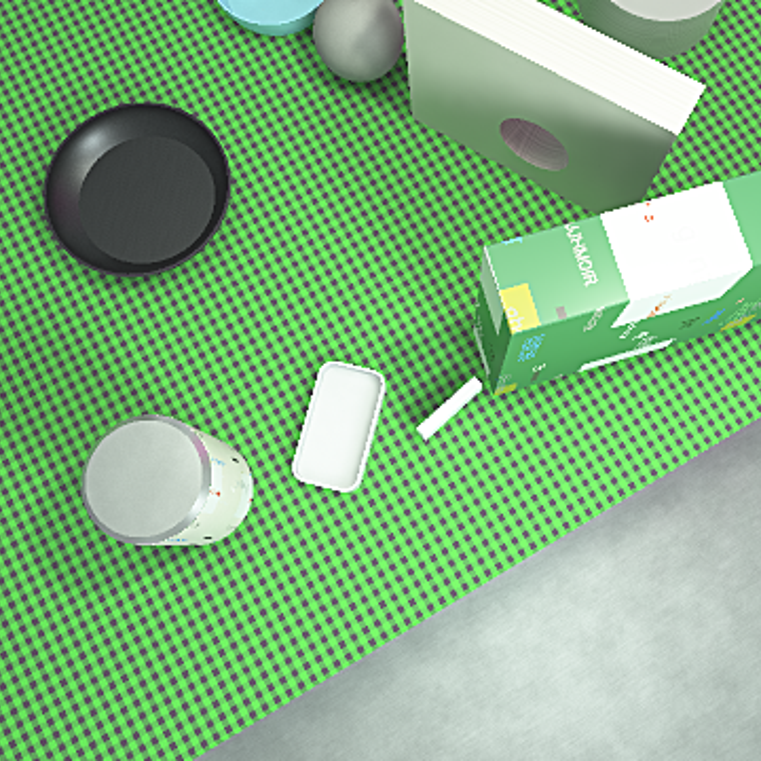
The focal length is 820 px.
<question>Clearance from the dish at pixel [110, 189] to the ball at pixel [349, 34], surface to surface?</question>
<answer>9.6 centimeters.</answer>
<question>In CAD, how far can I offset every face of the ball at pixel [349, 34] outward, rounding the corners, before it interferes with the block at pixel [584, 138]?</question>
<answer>2.4 centimeters.</answer>
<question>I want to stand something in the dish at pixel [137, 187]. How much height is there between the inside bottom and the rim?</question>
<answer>1.9 centimeters.</answer>
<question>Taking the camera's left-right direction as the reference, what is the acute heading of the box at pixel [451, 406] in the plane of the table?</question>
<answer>42°.</answer>
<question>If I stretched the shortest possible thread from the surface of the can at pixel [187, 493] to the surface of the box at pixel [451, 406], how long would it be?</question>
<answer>11.8 centimeters.</answer>
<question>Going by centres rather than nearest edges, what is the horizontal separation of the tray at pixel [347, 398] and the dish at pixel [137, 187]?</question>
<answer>22.5 centimeters.</answer>
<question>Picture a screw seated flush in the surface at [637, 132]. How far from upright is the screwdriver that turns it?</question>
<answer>90°.</answer>
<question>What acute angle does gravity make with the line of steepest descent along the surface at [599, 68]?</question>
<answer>90°.</answer>
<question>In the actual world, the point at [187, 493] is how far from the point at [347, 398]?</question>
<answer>15.1 centimeters.</answer>
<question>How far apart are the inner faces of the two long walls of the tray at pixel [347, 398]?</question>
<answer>4.4 centimeters.</answer>
